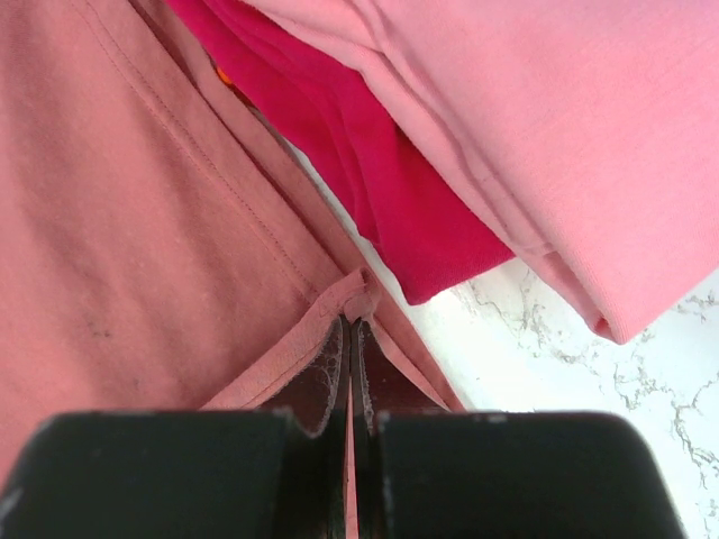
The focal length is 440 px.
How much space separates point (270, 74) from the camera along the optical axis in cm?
15.8

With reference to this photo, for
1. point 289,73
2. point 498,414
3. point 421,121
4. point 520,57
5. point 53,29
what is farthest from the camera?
point 53,29

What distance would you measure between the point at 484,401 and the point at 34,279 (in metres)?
0.204

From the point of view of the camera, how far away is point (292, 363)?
18.1 centimetres

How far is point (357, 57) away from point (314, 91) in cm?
3.5

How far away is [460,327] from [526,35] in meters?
0.119

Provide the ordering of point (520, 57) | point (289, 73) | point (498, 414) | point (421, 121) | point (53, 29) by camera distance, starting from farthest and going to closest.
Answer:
point (53, 29)
point (289, 73)
point (421, 121)
point (520, 57)
point (498, 414)

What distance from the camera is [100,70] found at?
18.3cm

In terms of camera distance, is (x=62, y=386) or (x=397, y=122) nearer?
(x=397, y=122)

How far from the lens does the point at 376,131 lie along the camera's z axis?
135 mm

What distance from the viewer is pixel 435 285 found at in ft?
0.452

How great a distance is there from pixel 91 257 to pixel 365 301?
0.403 feet

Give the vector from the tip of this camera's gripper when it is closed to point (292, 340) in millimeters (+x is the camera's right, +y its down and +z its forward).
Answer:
(-25, 8, 32)

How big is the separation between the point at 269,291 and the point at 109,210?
77 mm

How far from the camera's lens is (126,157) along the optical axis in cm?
18.5

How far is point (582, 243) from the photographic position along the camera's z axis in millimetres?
109

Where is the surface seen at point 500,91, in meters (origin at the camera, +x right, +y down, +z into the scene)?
(0.033, -0.042, 0.102)

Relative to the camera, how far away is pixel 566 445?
0.106ft

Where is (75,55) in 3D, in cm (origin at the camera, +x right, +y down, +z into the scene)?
(-12.0, -9.1, 18.5)

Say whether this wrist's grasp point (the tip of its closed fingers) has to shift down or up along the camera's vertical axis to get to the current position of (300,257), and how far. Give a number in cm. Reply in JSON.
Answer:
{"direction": "up", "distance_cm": 2.6}

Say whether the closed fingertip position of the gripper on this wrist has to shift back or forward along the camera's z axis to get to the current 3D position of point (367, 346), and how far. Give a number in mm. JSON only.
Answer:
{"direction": "back", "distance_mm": 32}

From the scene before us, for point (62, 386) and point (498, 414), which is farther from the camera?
point (62, 386)

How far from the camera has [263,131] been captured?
0.184m

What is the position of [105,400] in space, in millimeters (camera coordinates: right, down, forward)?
(-113, 58, 194)

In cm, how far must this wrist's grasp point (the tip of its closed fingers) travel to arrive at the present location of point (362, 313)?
1.5

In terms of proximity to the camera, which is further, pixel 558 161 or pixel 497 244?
pixel 497 244

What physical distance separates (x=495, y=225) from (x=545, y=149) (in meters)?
0.027
